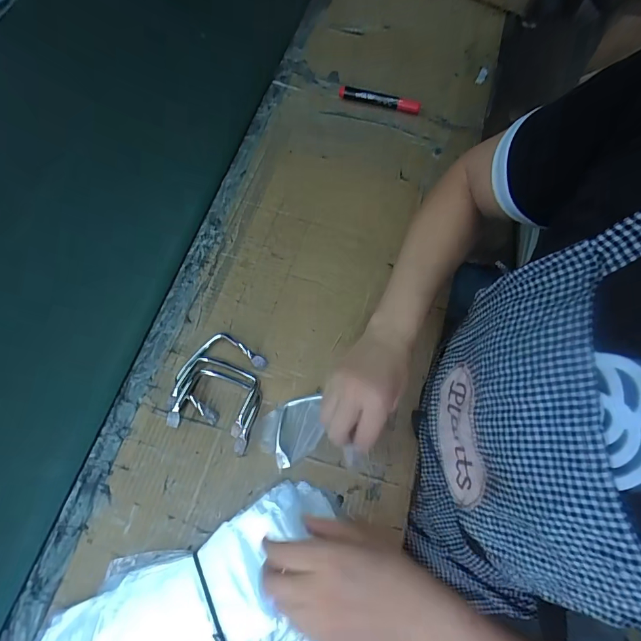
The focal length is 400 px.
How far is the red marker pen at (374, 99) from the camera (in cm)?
63.6
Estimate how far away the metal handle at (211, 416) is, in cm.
46.0
